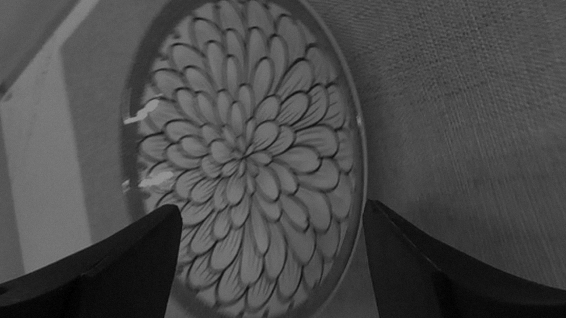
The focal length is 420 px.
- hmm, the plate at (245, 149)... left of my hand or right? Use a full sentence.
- With the gripper as reference, the plate at (245, 149) sits to the left.
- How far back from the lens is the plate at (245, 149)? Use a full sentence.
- The image puts the plate at (245, 149) at a depth of 25.8 cm.
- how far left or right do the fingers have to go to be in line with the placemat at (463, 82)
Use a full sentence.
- Taken left-right from the claw, the placemat at (463, 82) is located 8.1 cm right.
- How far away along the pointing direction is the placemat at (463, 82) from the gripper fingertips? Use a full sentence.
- The remaining forward travel before the fingers are even with the placemat at (463, 82) is 5.6 cm.
